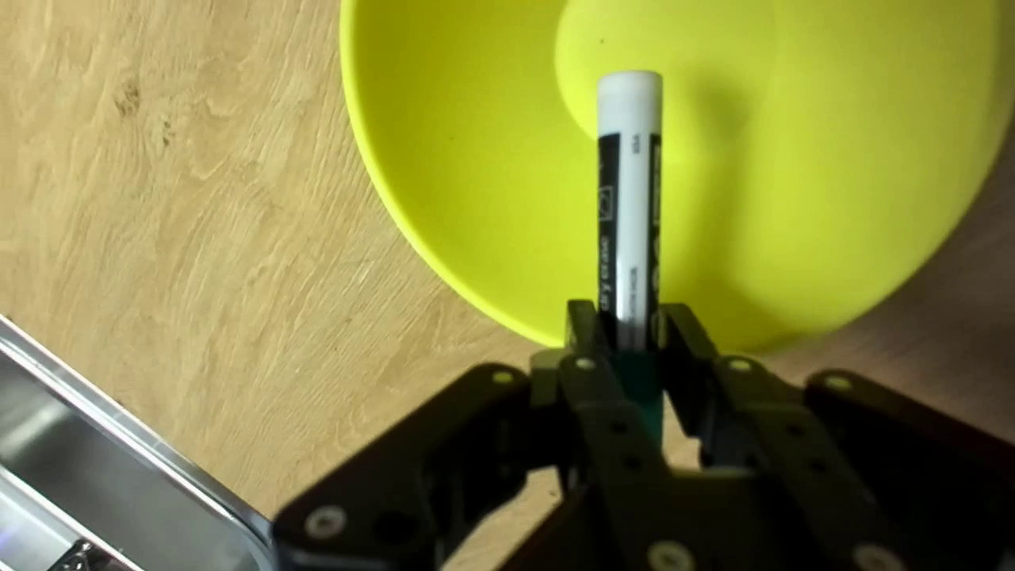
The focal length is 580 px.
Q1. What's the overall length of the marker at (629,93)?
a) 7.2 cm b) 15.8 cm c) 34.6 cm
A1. a)

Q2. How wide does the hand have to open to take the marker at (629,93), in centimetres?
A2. 1.6 cm.

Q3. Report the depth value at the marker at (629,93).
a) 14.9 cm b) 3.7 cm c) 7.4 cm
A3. a)

